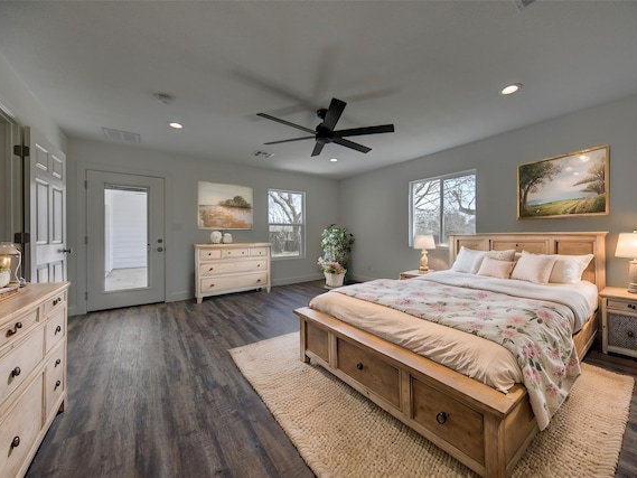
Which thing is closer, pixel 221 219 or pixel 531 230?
pixel 531 230

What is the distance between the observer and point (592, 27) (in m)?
1.75

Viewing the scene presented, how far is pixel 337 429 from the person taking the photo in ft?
5.37

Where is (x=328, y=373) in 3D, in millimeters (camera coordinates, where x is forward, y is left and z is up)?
(2274, -90, -1134)

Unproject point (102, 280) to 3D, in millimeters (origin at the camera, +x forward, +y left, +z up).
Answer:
(4143, 3212, -617)

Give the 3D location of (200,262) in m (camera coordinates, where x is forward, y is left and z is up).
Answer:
(4.60, 1.96, -0.39)

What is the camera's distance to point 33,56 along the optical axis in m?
2.15

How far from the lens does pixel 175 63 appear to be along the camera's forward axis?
7.26ft

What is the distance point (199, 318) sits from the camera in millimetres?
3767

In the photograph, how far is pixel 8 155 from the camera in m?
2.31

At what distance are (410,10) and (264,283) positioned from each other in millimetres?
4585

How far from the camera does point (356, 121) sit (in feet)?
10.6

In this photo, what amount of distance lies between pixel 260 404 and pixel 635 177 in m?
4.13

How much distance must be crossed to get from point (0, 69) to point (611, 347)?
224 inches

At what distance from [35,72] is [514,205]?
208 inches

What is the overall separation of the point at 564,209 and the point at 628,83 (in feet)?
4.29

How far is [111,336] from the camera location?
10.4 ft

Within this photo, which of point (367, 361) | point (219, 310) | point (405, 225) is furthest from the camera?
point (405, 225)

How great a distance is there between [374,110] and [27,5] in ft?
8.83

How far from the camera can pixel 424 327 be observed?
1664 millimetres

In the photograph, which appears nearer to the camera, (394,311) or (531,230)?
(394,311)

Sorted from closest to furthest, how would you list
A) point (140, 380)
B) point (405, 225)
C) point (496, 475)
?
point (496, 475) → point (140, 380) → point (405, 225)

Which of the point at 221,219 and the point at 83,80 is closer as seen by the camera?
the point at 83,80
